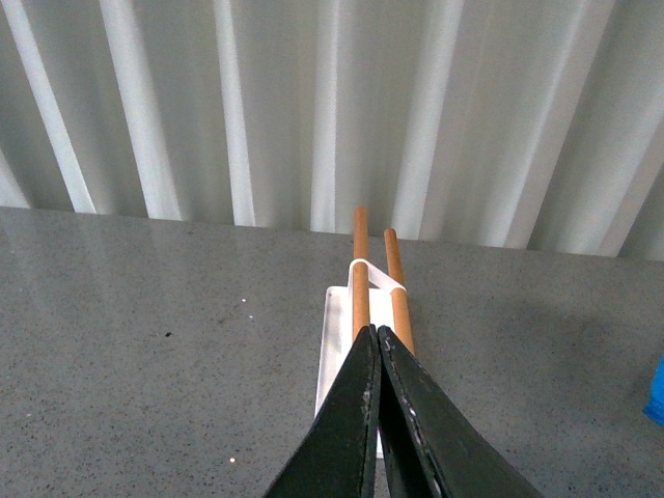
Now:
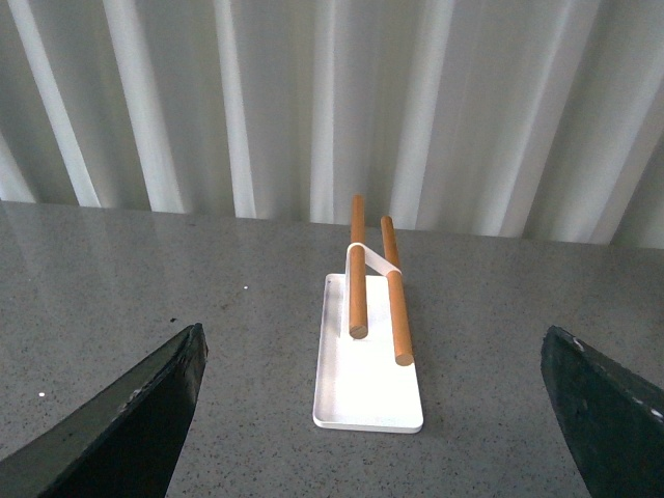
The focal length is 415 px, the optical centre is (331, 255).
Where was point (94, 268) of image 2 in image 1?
[88, 277]
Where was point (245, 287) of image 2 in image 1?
[243, 300]
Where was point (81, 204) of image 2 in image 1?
[76, 210]
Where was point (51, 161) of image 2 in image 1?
[46, 165]
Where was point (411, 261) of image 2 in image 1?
[414, 273]
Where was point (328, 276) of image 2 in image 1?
[329, 289]
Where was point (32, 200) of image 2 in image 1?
[26, 206]
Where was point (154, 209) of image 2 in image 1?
[150, 215]
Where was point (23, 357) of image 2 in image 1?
[10, 374]
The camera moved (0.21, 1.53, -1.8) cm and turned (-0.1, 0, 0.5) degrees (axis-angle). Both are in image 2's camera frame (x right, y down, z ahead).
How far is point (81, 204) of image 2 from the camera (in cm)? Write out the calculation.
Match in image 1: (76, 210)
Lens distortion: small
With the camera's turn undone = (76, 210) rotated by (0.1, 0, -0.5) degrees = (76, 211)
Disparity in y = 211 - 204 = 7 px, too small to triangulate
Depth ≈ 79.1 cm
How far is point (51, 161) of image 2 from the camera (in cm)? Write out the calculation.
Match in image 1: (46, 165)
Lens distortion: small
With the camera's turn undone = (46, 165) rotated by (0.1, 0, -0.5) degrees = (45, 167)
Disparity in x = 45 - 51 = -6 px, too small to triangulate
Depth ≈ 76.6 cm
